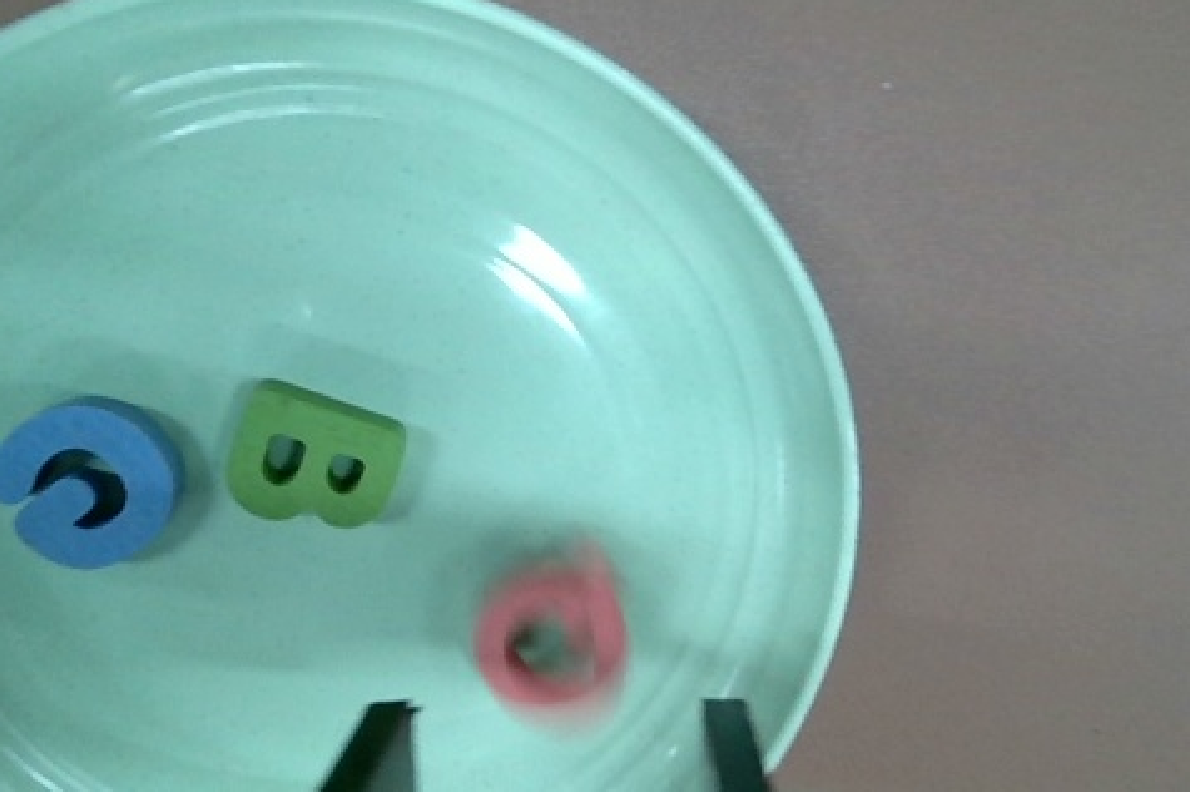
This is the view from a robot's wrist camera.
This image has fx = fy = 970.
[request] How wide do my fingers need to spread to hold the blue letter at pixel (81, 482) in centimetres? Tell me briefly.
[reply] About 3.1 centimeters across.
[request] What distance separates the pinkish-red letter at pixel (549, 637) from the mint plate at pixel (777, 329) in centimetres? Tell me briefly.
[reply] Around 8.0 centimeters, point to point.
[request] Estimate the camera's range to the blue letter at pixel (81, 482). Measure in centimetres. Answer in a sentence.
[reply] The blue letter at pixel (81, 482) sits about 17.7 centimeters away.
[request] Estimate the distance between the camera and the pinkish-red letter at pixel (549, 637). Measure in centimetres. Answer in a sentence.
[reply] That's 20.4 centimeters.
